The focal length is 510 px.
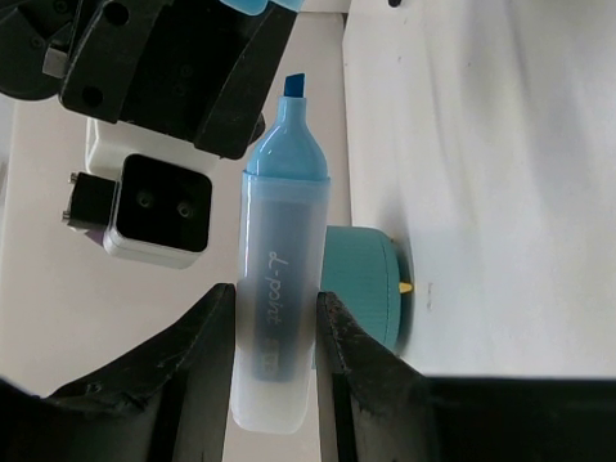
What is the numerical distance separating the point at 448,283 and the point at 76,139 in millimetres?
650

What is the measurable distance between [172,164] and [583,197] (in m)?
0.186

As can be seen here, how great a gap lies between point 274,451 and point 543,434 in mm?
691

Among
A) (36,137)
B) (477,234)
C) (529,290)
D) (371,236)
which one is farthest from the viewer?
(36,137)

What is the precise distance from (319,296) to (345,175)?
2.315ft

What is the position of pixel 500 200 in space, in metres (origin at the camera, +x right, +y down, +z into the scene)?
(0.117, -0.019, 0.310)

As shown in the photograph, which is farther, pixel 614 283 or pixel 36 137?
pixel 36 137

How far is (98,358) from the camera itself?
0.677 m

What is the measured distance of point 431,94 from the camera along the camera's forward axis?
0.440m

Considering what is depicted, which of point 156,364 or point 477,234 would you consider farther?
point 477,234

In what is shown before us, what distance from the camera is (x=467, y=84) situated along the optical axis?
36.3cm

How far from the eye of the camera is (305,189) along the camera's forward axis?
13.5 centimetres

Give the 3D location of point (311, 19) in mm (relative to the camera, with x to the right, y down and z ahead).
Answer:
(7, -388, 939)

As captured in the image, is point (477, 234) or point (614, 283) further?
point (477, 234)

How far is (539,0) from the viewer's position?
0.898 feet

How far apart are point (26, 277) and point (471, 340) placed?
63.2 centimetres

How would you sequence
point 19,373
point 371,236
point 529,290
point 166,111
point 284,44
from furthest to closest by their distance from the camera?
1. point 19,373
2. point 371,236
3. point 529,290
4. point 166,111
5. point 284,44

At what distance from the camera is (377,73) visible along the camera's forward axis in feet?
2.100

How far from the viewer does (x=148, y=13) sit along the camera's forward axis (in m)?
0.159

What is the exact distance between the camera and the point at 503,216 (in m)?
0.305

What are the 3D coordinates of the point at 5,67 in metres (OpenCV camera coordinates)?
(-0.148, -0.080, 0.244)

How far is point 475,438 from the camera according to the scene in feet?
0.101

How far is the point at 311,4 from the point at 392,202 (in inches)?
20.88
